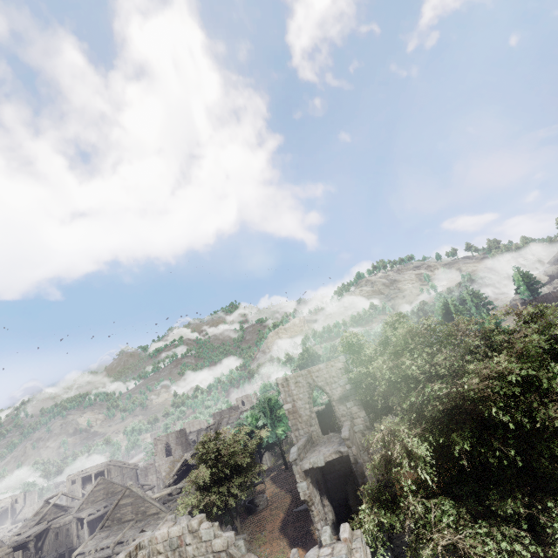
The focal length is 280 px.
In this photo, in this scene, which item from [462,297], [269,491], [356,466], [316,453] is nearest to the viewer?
[356,466]

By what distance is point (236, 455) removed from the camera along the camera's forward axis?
21.7m

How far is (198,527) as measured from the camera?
1221 centimetres

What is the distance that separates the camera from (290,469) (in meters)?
31.0

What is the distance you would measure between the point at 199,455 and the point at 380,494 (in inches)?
671

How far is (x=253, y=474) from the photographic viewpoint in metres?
22.0

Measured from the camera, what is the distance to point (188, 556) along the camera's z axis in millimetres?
11977

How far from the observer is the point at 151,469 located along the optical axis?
57688 millimetres

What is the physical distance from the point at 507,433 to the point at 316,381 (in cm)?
1598

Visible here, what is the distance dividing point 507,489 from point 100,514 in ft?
167

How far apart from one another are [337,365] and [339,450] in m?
6.97

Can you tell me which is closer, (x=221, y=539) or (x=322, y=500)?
(x=221, y=539)

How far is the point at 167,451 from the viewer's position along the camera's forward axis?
199 ft

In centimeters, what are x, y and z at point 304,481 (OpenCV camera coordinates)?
(148, 1164, 1602)

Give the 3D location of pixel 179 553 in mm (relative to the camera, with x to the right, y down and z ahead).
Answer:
(-4333, 11901, 12109)

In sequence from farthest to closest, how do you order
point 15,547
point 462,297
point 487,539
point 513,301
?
point 513,301, point 462,297, point 15,547, point 487,539

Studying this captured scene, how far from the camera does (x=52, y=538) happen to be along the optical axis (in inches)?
1489

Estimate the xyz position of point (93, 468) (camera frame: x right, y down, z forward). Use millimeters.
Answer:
(-38827, 39740, 58469)

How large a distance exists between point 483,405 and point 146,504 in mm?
32554

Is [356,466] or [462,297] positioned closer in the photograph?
[356,466]

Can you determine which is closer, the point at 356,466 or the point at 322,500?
the point at 356,466

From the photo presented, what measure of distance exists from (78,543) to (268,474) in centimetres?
2509

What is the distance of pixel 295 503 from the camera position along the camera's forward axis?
2333 cm
